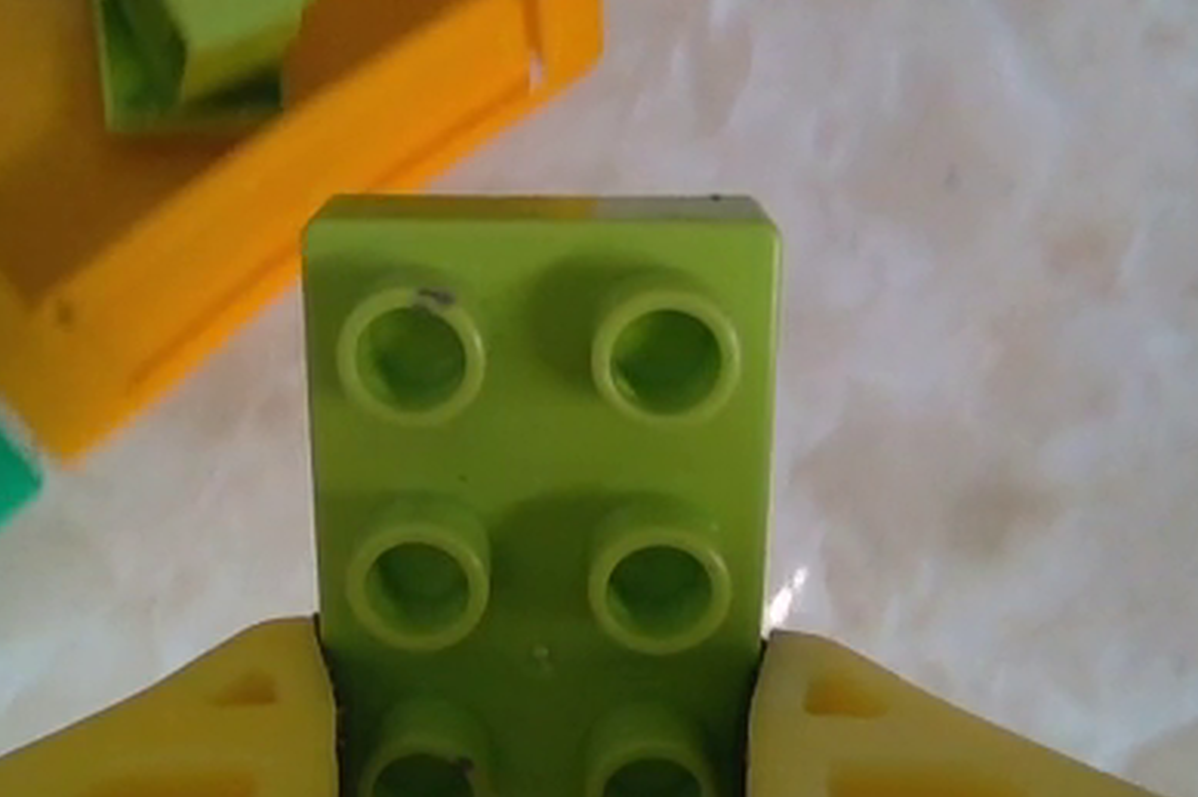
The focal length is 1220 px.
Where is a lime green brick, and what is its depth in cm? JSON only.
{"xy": [537, 370], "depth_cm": 8.0}
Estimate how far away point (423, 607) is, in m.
0.082
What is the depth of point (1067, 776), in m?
0.070
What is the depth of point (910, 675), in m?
0.261
